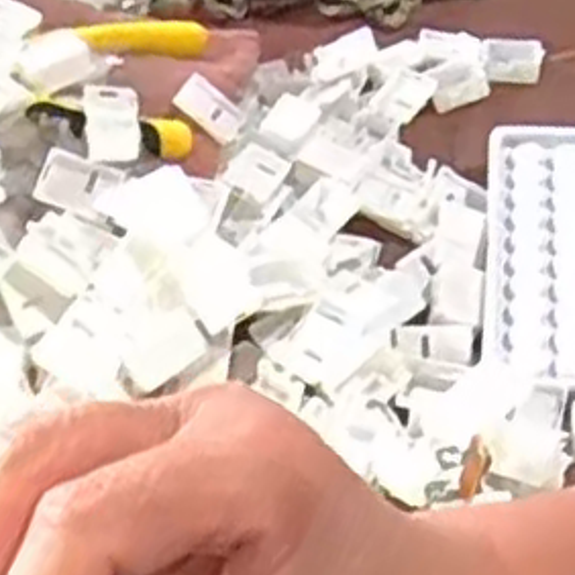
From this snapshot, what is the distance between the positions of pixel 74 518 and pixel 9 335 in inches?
8.51

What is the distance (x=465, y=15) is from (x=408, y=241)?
152mm

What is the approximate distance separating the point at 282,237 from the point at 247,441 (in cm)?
21.2

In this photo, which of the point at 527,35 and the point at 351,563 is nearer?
the point at 351,563

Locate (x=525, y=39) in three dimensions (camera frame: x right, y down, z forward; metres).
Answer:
(0.108, -0.112, 0.557)

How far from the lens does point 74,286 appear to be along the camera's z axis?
0.422 m

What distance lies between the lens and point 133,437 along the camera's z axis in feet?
0.774

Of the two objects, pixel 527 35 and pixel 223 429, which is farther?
pixel 527 35

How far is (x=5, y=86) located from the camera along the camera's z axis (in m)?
0.473

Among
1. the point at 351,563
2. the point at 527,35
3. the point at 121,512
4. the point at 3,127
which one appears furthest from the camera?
the point at 527,35

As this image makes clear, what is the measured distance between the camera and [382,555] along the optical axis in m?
0.249

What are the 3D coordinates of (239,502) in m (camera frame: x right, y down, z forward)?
(-0.008, 0.038, 0.228)

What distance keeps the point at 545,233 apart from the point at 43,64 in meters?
0.201

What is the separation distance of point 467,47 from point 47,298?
0.772 feet

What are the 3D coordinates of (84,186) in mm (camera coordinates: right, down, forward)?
(-71, -36, 442)

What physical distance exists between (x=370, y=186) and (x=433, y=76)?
7.4 centimetres

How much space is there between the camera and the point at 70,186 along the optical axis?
1.449ft

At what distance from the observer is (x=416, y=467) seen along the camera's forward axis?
394 mm

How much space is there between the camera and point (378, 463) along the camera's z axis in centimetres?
39.5

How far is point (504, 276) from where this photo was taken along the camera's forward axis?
454 mm

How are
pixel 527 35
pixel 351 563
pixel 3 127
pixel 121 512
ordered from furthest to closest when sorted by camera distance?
1. pixel 527 35
2. pixel 3 127
3. pixel 351 563
4. pixel 121 512

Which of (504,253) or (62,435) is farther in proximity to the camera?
(504,253)

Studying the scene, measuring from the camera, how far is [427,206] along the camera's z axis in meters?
0.491
